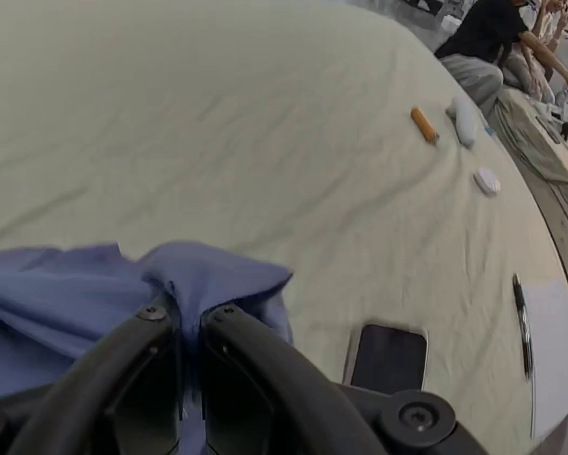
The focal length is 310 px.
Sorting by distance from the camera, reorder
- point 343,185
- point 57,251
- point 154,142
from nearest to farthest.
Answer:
point 57,251
point 154,142
point 343,185

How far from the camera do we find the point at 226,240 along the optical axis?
0.30m

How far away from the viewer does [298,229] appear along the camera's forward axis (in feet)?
1.07

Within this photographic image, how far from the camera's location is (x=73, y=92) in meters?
0.33

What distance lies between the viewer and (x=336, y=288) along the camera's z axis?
0.30 metres

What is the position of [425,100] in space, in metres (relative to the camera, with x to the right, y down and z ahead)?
(0.308, -0.239, 0.573)

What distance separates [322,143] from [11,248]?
0.39 metres

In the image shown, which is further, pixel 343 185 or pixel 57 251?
pixel 343 185

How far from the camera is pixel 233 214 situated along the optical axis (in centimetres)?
31.2

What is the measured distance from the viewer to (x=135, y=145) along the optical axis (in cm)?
31.9

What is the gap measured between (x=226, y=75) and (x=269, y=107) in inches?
3.77

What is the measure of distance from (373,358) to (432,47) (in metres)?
3.26

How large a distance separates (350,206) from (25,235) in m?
0.35

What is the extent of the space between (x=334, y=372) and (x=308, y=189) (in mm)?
196

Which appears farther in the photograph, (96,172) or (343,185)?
(343,185)

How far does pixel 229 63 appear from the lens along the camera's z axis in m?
0.45

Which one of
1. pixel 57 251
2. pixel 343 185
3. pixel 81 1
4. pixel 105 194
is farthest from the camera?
pixel 81 1

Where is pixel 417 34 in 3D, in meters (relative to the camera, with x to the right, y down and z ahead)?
(1.555, -1.885, 2.701)

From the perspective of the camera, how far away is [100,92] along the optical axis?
346 millimetres

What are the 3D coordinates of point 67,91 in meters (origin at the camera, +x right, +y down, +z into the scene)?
(-0.304, -0.187, 0.331)

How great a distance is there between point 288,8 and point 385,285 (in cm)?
72.5

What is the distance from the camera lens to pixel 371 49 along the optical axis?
64.1 centimetres
